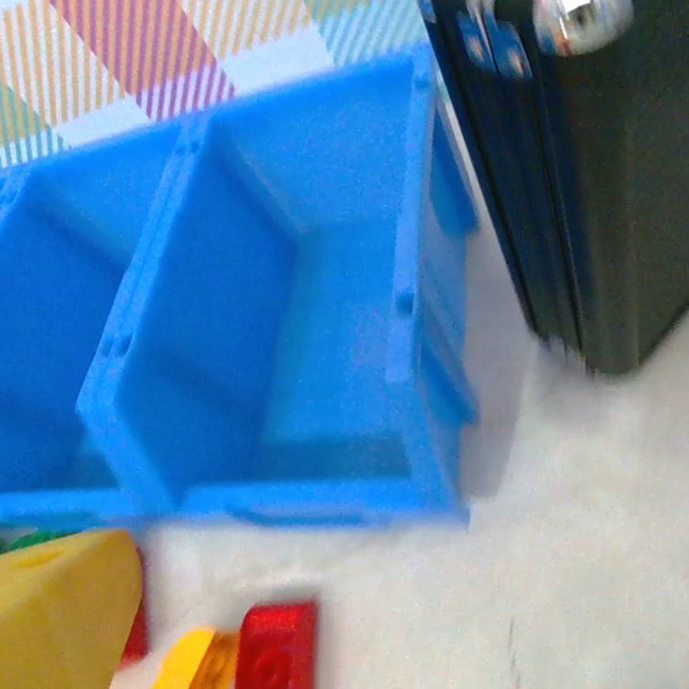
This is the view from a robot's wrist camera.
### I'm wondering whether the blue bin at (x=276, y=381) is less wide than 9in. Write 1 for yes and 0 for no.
1

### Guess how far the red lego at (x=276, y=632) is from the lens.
~10.6in

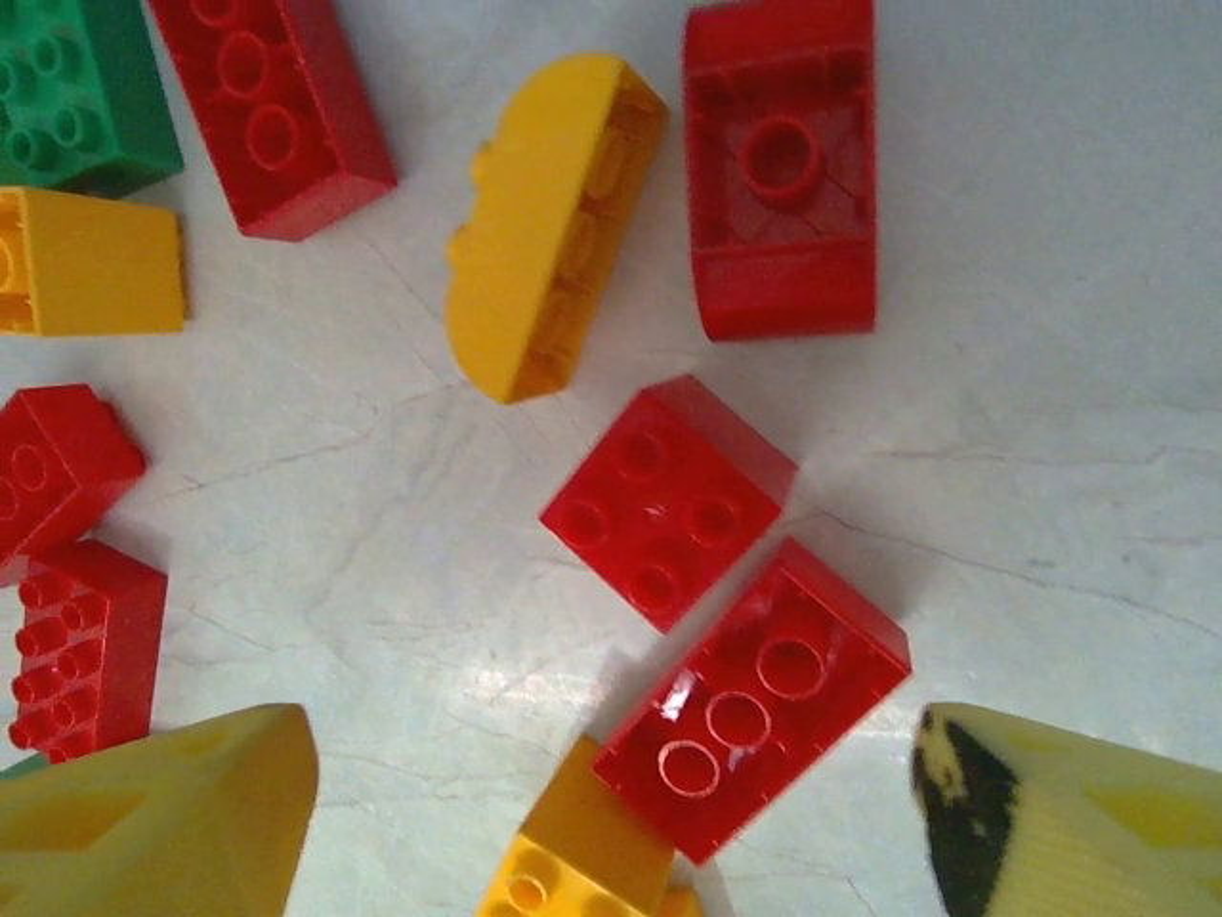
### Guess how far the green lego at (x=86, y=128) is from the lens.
~6.9in

